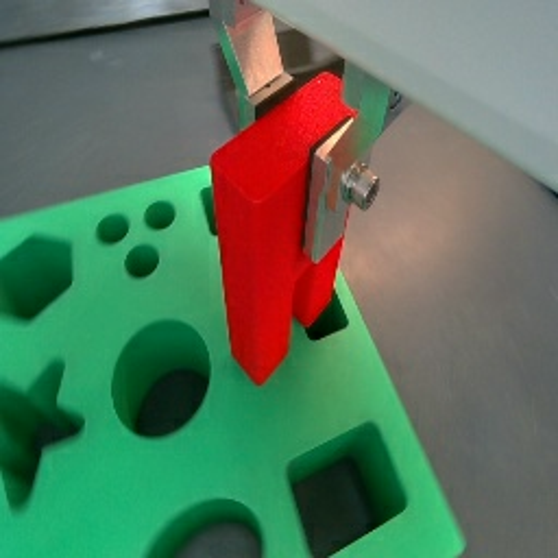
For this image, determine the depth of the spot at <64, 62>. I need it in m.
Roughly 0.415 m.
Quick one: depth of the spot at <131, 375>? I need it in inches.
8.2 in.
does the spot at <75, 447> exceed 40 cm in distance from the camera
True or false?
False.
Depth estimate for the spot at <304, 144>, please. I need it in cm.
11.4 cm or so.
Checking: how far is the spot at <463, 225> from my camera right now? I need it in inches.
It's 12.6 in away.
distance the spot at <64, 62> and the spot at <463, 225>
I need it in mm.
Best guess: 475 mm.
